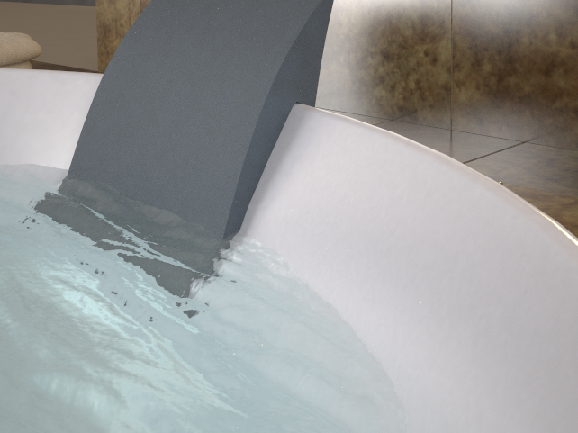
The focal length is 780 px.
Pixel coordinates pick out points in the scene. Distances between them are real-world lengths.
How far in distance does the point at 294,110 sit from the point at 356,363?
0.36m

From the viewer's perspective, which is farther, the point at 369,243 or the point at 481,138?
the point at 481,138

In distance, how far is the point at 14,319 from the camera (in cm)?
65

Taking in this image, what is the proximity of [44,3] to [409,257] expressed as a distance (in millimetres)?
7652

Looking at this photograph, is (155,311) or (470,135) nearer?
(155,311)

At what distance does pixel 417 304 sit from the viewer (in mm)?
564

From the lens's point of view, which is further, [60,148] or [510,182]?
[510,182]

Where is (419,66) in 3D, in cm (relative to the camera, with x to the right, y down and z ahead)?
(29, -33, 172)

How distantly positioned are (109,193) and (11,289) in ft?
0.92

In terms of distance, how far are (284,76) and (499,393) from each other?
487mm

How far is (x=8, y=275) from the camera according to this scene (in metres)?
0.73

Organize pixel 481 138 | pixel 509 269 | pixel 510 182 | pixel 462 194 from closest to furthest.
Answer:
pixel 509 269 < pixel 462 194 < pixel 510 182 < pixel 481 138

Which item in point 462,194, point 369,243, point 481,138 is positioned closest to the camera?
point 462,194

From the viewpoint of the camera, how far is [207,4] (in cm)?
100

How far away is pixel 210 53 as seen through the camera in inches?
37.0

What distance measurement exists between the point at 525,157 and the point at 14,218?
0.95 metres

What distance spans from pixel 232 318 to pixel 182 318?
0.04 metres

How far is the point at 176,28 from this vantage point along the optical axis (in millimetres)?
1007

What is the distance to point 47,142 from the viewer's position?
111 centimetres

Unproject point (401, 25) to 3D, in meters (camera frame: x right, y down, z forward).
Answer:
(0.26, -0.43, 1.72)

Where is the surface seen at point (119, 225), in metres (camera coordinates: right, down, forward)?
(-0.18, 0.01, 0.87)

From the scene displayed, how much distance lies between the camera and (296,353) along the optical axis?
61cm

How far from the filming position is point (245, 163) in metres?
0.83
